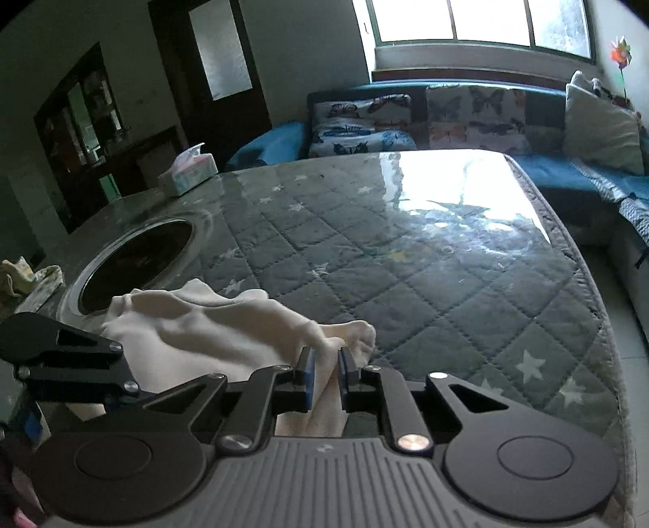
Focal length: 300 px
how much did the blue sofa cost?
i can't tell what the sofa cost from a photo.
Which of the round dark inset at pixel (x=138, y=260) or the grey quilted table cover at pixel (x=426, y=276) is the shorter distance from the camera? Use a full sentence.
From the camera's viewpoint, the closer of the round dark inset at pixel (x=138, y=260) and the grey quilted table cover at pixel (x=426, y=276) is the grey quilted table cover.
Distance of the spot at (x=312, y=283) from the lens? Use a full sentence.
The distance from the camera to the spot at (x=312, y=283) is 0.277 meters.
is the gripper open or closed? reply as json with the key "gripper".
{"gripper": "open"}
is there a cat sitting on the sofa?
no, there's no cat on the sofa.
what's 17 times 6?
17 times 6 is 102.
Work out how far the grey quilted table cover at pixel (x=426, y=276) is from the cream garment at pixel (x=195, y=325). Use a full sentence.
The vector from the grey quilted table cover at pixel (x=426, y=276) to the cream garment at pixel (x=195, y=325) has a length of 0.198 meters.
